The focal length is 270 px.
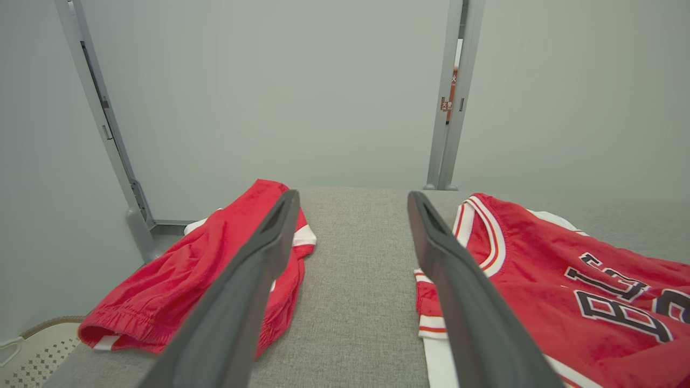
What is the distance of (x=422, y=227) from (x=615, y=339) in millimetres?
252

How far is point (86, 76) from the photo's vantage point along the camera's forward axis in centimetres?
54.2

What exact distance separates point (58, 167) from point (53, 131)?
71mm

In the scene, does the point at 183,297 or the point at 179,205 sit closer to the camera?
the point at 183,297

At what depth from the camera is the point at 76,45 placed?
0.517 m

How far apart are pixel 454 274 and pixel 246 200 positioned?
1.143 feet

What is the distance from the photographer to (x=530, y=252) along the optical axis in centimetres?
30.0

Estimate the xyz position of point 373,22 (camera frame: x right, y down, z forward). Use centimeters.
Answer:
(7.3, -40.2, 64.2)

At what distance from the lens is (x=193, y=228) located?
36.0 cm

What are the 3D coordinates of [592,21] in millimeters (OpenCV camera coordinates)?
(600, -396, 598)

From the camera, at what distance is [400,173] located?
806 mm

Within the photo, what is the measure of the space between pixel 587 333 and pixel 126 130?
108.8cm

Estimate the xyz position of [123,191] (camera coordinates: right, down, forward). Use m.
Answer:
(-0.555, 0.013, 0.648)

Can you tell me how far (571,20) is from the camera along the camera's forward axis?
602 mm

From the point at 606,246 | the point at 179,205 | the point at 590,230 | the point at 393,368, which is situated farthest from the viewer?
the point at 179,205

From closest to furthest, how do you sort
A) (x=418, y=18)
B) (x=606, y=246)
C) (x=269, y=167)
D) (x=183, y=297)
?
(x=183, y=297), (x=606, y=246), (x=418, y=18), (x=269, y=167)

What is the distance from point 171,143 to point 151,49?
263 mm

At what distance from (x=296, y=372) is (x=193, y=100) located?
77.2 cm

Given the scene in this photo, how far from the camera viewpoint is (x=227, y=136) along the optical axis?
0.786 m

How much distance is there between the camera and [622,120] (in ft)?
2.253

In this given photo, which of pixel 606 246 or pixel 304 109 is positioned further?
pixel 304 109

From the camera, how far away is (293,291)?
26.2 cm
